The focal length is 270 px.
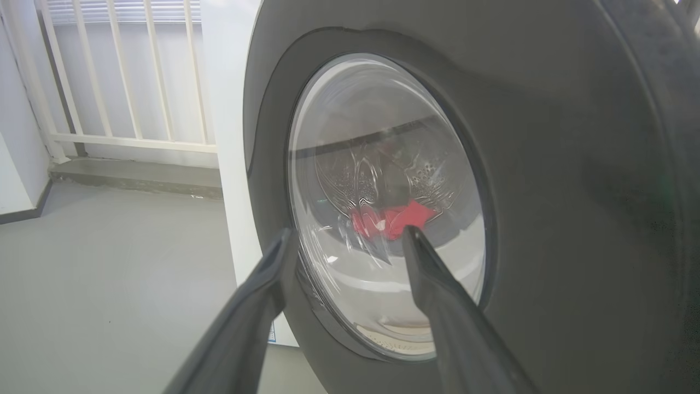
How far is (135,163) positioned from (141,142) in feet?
0.613

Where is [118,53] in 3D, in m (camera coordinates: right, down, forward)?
(-0.966, -0.574, 1.058)

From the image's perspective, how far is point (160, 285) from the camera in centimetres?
78.0

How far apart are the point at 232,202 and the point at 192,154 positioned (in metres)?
1.017

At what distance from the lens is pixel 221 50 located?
36.5 cm

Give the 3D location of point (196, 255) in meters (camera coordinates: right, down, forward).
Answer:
(-0.530, 0.225, 0.912)

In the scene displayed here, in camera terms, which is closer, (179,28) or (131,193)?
(179,28)

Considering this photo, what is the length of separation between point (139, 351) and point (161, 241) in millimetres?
466

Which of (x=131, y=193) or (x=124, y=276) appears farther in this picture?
(x=131, y=193)

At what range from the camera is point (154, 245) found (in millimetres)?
938

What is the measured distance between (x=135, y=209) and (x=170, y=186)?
0.565 ft

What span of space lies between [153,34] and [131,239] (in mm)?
816

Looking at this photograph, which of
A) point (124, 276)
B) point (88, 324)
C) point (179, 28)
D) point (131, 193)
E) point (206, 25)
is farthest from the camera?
point (131, 193)

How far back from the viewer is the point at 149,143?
1218mm

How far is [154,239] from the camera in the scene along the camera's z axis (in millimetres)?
970

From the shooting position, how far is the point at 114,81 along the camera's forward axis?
1.123 m

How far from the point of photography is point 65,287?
742mm

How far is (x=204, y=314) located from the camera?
0.698 metres

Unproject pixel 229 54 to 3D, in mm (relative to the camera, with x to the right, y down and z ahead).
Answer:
(-169, -191, 367)

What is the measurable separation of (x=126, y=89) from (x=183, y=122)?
26.5cm

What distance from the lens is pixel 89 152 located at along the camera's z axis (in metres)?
1.320

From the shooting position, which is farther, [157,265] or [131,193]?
[131,193]

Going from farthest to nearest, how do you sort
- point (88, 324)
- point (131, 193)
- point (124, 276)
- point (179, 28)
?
point (131, 193) > point (179, 28) > point (124, 276) > point (88, 324)
